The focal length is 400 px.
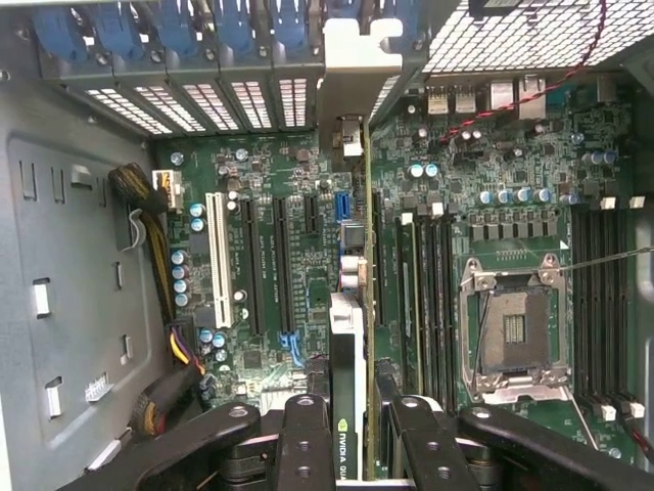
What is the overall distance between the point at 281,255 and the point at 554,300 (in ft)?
0.632

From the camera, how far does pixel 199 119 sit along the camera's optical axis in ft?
0.722

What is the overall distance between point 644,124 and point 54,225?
34.8 cm

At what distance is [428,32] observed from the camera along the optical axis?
0.516 ft

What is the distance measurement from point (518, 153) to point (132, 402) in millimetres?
273

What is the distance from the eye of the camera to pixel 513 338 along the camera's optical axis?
0.915 feet

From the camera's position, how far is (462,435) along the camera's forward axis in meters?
0.099

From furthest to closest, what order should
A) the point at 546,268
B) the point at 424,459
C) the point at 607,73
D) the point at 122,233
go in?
the point at 546,268, the point at 607,73, the point at 122,233, the point at 424,459

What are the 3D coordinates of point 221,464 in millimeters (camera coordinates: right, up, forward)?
(-25, -51, 95)

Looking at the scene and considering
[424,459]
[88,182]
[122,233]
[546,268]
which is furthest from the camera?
[546,268]

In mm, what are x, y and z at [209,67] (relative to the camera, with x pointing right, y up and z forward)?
(-44, 70, 153)

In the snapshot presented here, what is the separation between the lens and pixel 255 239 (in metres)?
0.263

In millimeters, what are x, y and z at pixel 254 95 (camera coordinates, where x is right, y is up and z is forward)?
(-33, 72, 186)

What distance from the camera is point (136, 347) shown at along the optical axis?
0.728 ft

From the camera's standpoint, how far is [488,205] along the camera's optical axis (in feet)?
0.893

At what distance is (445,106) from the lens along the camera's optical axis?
252 mm

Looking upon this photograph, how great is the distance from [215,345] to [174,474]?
7.27 inches

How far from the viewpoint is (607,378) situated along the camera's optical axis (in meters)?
0.282

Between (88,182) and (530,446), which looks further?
(88,182)

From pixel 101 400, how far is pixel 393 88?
7.79 inches

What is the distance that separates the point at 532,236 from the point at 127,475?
10.60 inches

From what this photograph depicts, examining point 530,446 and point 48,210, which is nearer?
point 530,446

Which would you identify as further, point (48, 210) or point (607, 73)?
point (607, 73)
